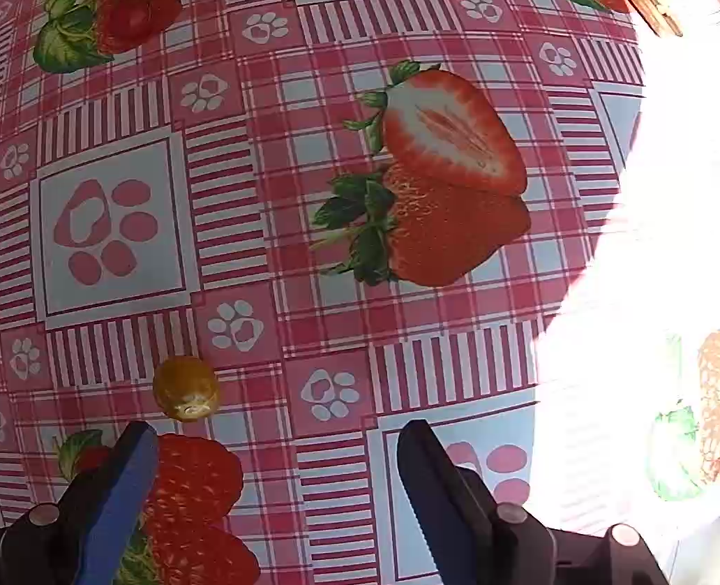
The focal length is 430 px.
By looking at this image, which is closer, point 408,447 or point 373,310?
point 408,447

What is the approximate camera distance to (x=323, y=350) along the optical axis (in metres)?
0.147

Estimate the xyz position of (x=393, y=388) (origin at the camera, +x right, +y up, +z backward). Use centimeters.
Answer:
(1.2, -3.3, -14.8)

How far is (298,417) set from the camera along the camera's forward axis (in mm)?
145

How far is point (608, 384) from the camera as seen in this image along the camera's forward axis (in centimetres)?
15.3

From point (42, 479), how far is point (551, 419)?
0.215 meters

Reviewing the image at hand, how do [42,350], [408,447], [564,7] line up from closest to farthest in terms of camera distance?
[408,447] → [42,350] → [564,7]

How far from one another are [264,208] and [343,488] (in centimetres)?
10.5

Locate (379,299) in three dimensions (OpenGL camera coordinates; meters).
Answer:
(0.007, -0.003, -0.150)

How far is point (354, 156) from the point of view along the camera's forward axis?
153mm

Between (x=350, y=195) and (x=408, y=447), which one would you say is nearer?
(x=408, y=447)

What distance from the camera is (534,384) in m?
0.151

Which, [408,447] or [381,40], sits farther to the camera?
[381,40]

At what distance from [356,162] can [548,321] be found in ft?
0.303

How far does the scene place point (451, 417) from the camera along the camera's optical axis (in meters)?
0.148

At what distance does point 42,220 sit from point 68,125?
0.045 meters

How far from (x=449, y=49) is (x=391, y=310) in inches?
4.42

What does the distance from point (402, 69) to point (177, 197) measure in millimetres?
102

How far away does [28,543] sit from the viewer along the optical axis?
50 millimetres

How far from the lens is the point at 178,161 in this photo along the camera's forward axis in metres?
0.149

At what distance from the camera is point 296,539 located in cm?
14.1

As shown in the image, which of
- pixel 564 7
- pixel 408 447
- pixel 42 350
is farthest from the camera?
pixel 564 7

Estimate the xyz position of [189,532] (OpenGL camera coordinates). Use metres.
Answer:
(-0.063, -0.094, -0.139)
